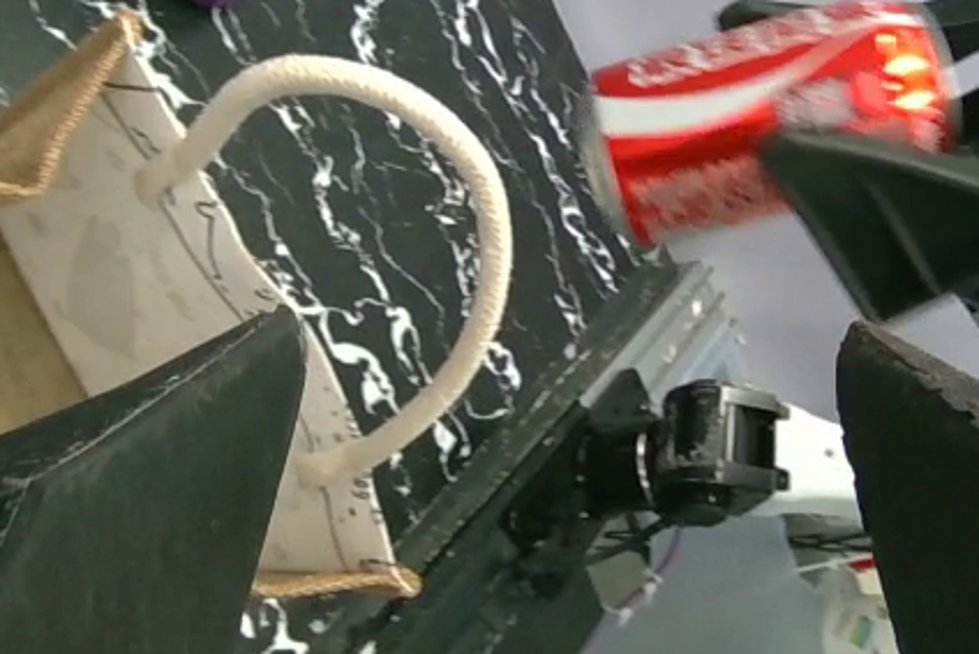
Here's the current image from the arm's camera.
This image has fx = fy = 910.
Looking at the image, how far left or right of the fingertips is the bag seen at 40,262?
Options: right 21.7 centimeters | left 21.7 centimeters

left 21.7 centimeters

